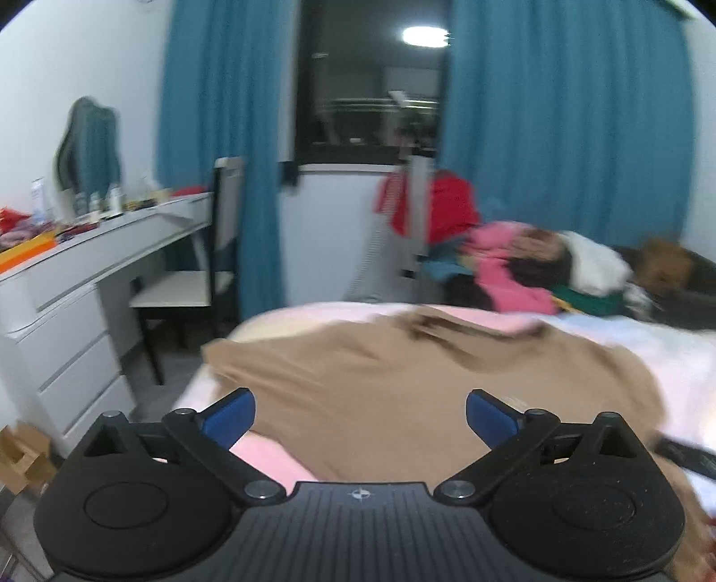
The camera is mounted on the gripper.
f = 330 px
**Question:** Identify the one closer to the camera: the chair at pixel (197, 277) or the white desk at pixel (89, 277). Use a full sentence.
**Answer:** Weighing the chair at pixel (197, 277) against the white desk at pixel (89, 277) for camera distance, the nearer is the white desk.

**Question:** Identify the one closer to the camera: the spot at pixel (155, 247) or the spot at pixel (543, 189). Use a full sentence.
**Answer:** Weighing the spot at pixel (155, 247) against the spot at pixel (543, 189) for camera distance, the nearer is the spot at pixel (155, 247).

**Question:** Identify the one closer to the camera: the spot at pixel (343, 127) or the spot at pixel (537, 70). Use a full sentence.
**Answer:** Weighing the spot at pixel (343, 127) against the spot at pixel (537, 70) for camera distance, the nearer is the spot at pixel (537, 70).

